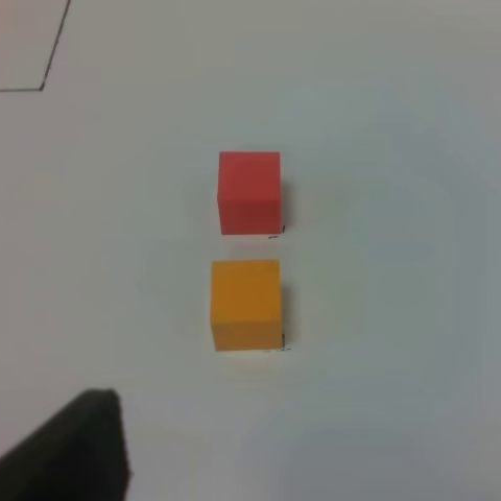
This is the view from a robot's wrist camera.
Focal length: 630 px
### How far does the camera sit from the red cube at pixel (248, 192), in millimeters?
Approximately 411mm.

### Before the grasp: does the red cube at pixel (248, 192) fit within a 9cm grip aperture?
Yes.

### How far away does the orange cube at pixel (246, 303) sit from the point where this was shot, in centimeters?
Depth: 36.5cm.

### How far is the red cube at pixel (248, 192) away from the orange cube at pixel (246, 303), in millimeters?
It's about 82mm.

